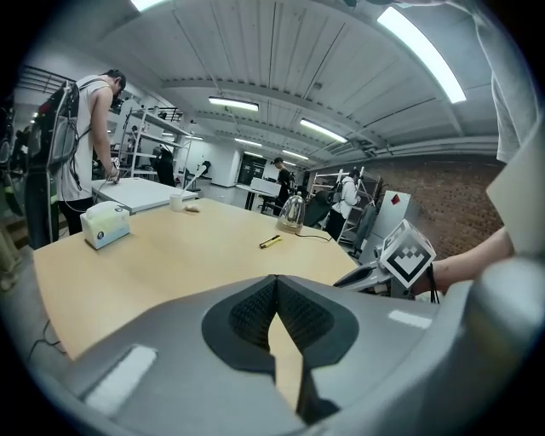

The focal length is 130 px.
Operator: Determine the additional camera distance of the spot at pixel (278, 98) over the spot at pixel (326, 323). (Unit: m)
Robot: 2.00
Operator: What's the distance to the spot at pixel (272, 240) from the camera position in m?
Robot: 0.54
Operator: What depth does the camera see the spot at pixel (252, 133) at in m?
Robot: 4.23
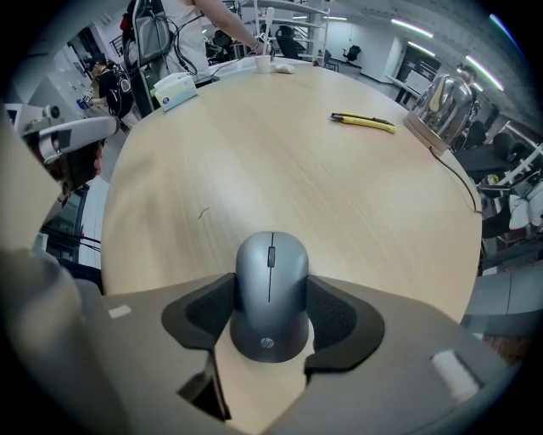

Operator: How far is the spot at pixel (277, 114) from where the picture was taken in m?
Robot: 0.22
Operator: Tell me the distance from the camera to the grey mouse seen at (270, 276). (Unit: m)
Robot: 0.07
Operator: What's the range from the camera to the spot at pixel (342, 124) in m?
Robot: 0.20
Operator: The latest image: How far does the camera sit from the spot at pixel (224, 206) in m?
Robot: 0.14
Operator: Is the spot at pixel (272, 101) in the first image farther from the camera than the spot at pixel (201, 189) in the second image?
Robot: Yes
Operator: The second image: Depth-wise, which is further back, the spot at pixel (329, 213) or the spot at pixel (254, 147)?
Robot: spot at pixel (254, 147)
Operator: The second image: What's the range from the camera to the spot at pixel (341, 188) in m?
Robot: 0.14
